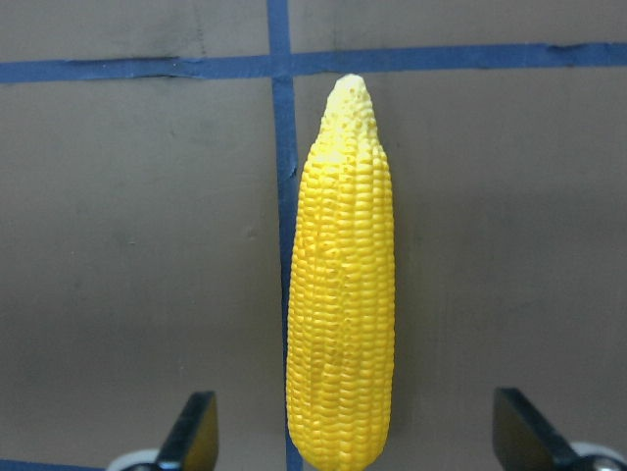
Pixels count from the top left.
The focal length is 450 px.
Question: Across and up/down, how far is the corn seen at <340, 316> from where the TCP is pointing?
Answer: Move 2 mm to the left and 20 mm up.

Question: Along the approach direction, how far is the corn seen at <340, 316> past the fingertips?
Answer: 36 mm ahead.

